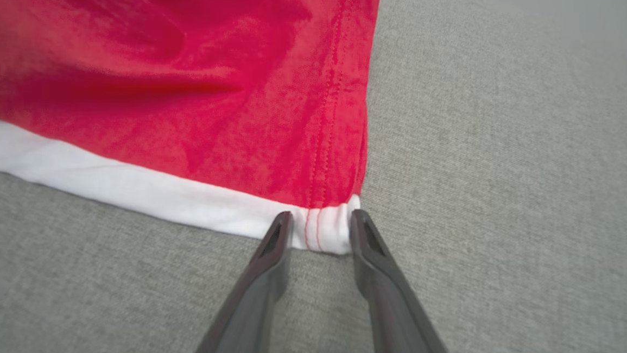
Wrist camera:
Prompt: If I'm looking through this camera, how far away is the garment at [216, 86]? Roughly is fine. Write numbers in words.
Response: twelve centimetres

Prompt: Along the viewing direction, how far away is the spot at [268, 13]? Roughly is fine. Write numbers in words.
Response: thirteen centimetres

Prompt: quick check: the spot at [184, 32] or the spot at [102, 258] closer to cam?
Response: the spot at [102, 258]

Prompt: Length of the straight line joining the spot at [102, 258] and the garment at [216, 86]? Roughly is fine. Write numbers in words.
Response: eight centimetres

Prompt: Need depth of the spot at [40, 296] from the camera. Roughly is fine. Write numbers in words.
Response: eight centimetres

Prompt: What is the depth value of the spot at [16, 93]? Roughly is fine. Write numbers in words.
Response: ten centimetres

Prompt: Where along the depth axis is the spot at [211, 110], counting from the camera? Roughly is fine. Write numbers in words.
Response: eleven centimetres

